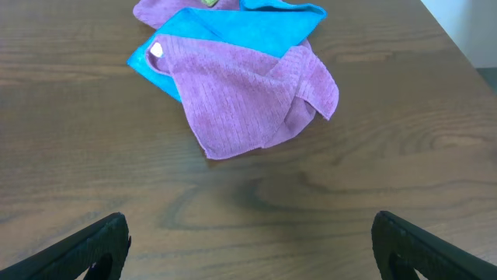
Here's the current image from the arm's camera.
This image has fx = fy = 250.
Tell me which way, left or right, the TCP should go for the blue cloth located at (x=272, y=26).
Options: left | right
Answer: right
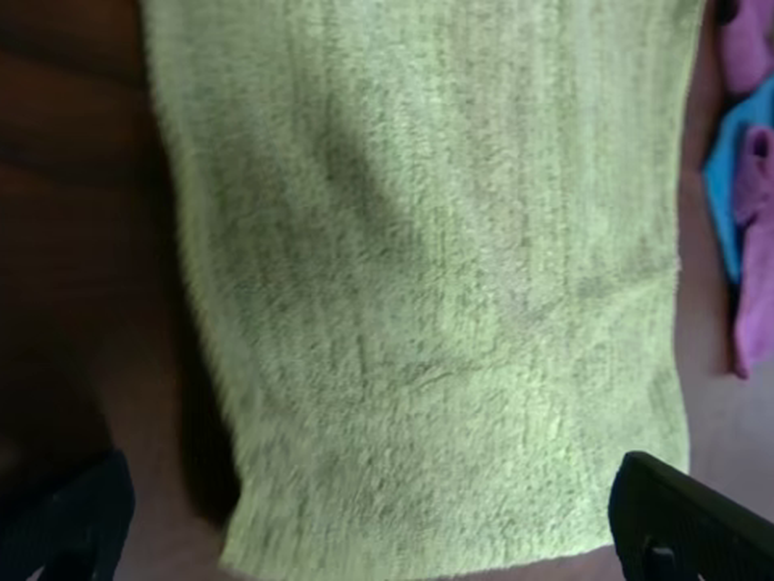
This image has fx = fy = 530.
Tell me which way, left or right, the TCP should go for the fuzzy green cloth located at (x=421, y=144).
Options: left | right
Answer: right
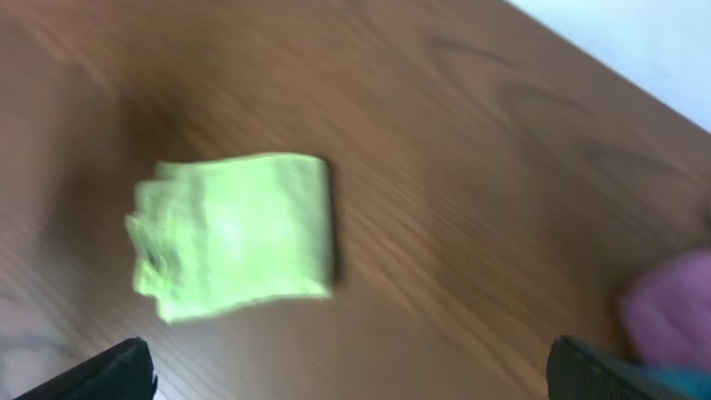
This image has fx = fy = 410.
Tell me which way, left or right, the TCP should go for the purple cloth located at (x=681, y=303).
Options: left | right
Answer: right
